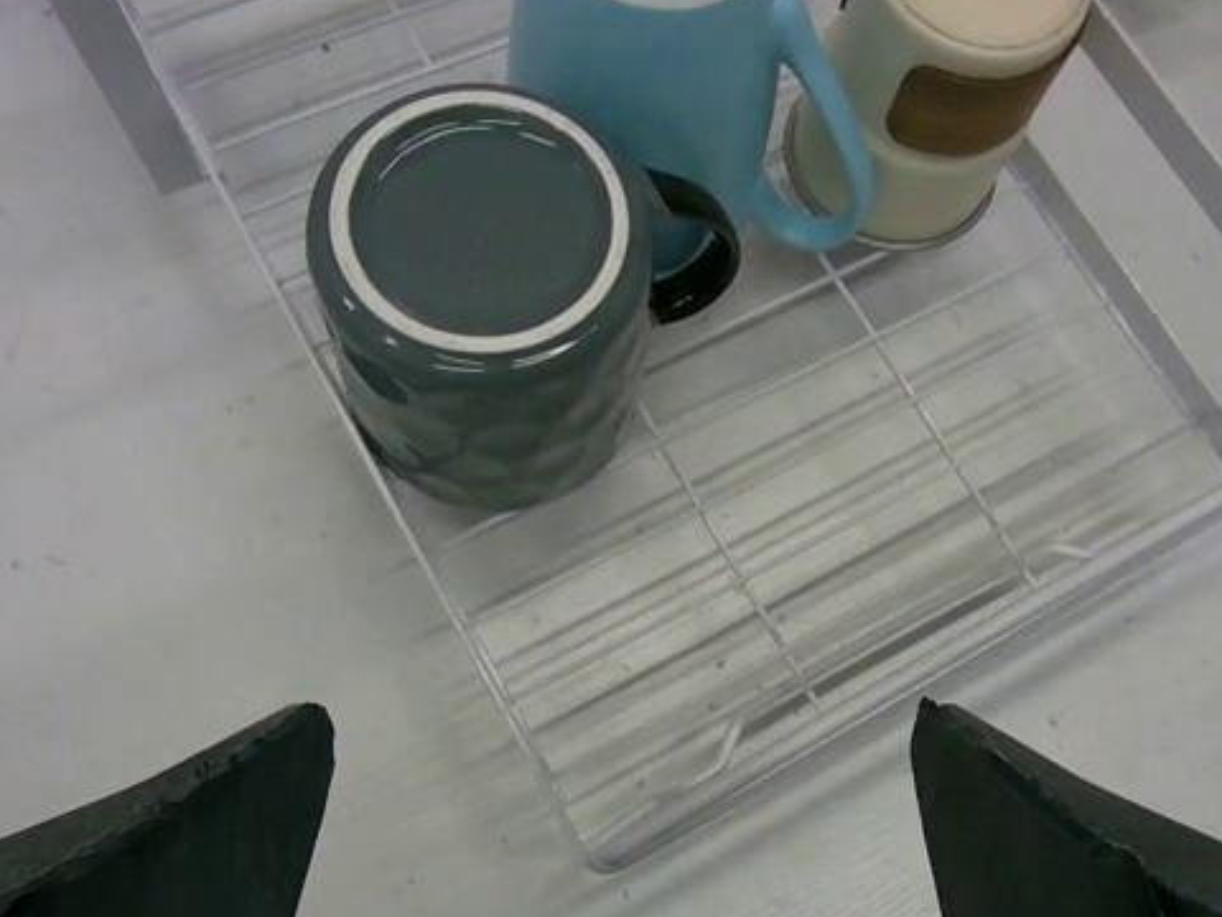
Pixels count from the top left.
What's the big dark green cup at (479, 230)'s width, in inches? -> I'd put it at 3.6 inches.
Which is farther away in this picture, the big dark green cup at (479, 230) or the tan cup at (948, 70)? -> The tan cup is deeper.
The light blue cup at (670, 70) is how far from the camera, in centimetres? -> Roughly 24.5 centimetres.
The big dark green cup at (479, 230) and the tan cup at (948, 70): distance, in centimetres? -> Best guess: 14.0 centimetres.
